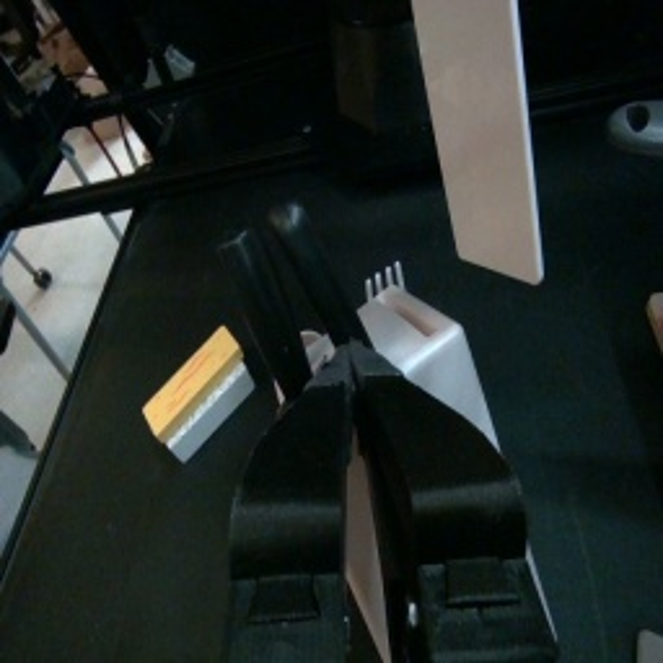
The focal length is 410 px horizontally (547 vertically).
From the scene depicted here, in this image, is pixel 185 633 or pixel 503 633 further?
pixel 185 633

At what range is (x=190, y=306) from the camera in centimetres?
39.0

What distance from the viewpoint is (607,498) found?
239 millimetres

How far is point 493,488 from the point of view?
7.3 centimetres

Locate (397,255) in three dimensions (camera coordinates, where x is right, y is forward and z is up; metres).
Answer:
(0.057, 0.366, 0.050)

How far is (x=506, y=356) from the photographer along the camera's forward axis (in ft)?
0.971

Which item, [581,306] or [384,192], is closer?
[581,306]

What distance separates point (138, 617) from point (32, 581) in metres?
0.093

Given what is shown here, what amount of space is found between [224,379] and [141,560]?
4.31 inches

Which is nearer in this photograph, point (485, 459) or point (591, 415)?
point (485, 459)

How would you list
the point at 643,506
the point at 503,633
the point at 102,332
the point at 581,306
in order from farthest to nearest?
the point at 102,332, the point at 581,306, the point at 643,506, the point at 503,633

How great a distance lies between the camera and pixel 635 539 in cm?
22.5

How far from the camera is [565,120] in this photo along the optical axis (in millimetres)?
396

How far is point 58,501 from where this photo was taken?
31.7 centimetres

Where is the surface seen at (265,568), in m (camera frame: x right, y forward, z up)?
(-0.012, 0.071, -0.031)

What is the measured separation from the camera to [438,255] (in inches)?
14.00

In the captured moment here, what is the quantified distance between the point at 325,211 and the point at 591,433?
0.895ft

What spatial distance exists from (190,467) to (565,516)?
256mm

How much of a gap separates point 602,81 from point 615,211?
0.116 meters

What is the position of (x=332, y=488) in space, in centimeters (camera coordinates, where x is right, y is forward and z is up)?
(0.0, 7.5, -2.2)

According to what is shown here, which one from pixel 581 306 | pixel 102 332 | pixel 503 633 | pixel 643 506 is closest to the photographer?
pixel 503 633

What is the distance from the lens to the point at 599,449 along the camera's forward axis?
0.253 m

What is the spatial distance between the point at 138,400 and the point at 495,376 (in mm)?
292
